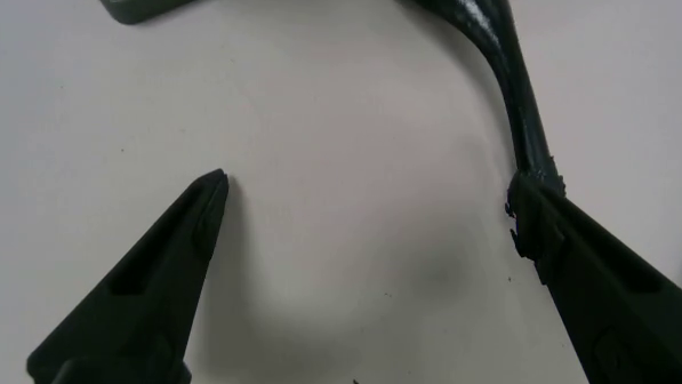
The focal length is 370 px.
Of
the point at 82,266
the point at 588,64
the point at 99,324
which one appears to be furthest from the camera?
the point at 588,64

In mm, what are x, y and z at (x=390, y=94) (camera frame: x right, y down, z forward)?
(19, -38, 147)

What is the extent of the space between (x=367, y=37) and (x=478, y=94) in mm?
51

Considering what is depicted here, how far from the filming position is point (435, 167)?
0.472 ft

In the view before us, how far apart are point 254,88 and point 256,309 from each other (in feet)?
0.263

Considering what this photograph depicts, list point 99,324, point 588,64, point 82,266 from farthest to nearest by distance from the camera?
point 588,64 → point 82,266 → point 99,324

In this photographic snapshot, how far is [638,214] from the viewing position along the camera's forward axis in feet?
0.498

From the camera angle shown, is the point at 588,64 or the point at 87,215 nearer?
the point at 87,215

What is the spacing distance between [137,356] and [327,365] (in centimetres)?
7.5

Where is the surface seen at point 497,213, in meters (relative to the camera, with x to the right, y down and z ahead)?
(0.061, 0.008, 0.144)

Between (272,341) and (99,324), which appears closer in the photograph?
(99,324)

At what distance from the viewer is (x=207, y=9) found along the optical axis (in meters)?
0.144

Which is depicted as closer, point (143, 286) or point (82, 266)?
point (143, 286)

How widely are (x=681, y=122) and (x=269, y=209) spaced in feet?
0.600

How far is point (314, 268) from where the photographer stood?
13.2 centimetres

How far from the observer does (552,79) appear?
158 mm

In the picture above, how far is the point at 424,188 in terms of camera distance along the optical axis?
0.466 ft

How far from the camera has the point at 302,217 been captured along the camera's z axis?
135 mm

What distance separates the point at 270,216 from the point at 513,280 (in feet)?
0.309

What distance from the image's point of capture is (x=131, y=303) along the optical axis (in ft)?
0.234

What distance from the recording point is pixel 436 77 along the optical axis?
151 millimetres

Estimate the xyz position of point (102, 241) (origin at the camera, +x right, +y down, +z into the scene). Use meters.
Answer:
(-0.080, 0.017, 0.126)

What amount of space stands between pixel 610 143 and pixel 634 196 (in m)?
0.024
